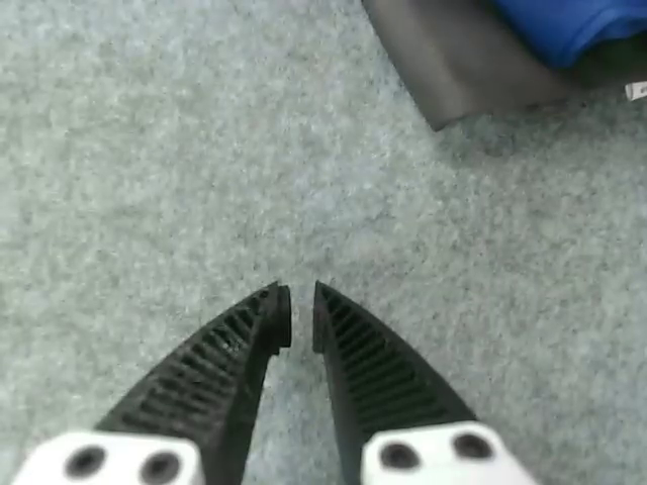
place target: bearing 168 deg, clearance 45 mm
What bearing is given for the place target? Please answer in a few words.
168 deg
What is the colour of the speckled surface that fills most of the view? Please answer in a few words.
Mottled light grey
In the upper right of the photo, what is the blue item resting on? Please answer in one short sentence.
The blue item is resting on a flat, dark grey item.
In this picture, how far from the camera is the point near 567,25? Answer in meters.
0.112 m
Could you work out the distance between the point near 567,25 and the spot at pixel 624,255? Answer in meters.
0.073 m
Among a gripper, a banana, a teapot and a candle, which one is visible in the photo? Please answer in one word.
Gripper
